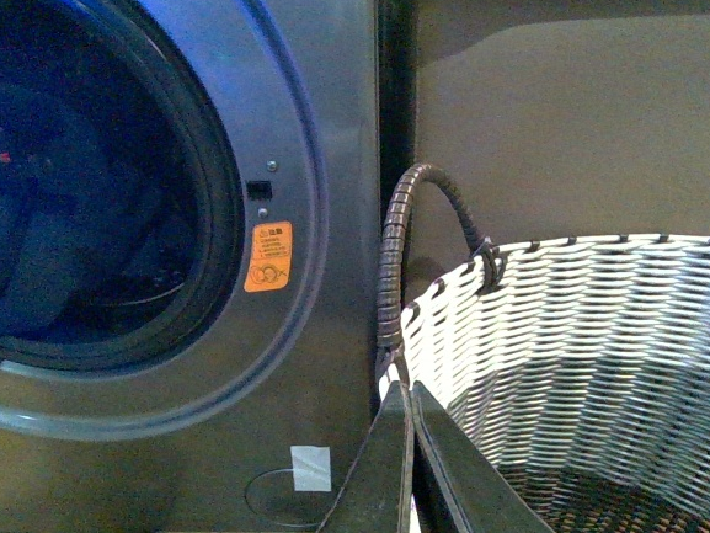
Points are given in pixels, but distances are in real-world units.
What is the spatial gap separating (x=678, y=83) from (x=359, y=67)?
0.222 metres

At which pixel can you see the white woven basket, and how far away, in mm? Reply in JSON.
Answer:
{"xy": [576, 339], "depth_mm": 434}

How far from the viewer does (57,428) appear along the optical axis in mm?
495

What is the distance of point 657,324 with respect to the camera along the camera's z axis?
1.403 feet

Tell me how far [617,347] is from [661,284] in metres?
0.069

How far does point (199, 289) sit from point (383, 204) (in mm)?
170

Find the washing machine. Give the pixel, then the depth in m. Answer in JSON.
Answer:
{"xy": [331, 129], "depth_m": 0.336}

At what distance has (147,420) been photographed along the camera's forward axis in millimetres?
486

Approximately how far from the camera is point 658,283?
0.410 m

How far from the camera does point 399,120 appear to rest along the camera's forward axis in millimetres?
358

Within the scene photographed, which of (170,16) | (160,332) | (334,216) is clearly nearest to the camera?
(170,16)

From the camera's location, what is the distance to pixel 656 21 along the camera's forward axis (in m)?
0.322

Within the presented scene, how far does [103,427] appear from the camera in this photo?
49.2 centimetres

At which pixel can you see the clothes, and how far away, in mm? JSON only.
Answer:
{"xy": [47, 254], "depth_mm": 421}

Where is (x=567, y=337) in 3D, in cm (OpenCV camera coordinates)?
(18.9, 6.4, 43.2)

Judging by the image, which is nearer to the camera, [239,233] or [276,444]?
[239,233]

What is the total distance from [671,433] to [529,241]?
26.9cm

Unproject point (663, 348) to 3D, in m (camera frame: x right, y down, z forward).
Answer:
(0.279, 0.075, 0.437)

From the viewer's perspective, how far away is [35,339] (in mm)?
460

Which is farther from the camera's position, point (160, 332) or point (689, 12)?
point (160, 332)
